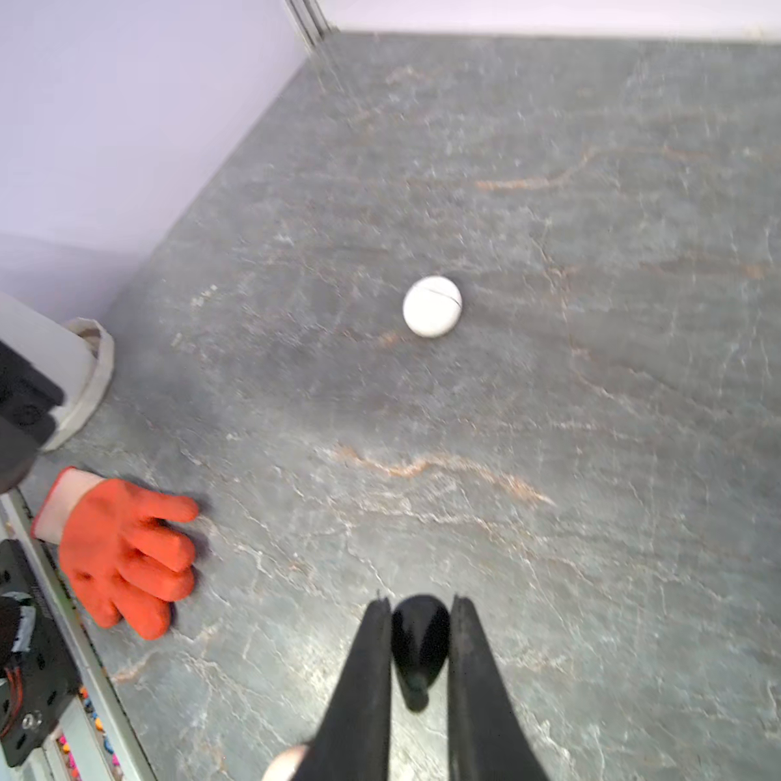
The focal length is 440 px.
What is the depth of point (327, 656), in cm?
29.6
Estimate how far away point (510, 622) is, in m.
0.265
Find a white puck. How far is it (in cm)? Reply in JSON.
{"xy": [432, 299], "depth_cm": 35.9}
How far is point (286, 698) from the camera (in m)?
0.295
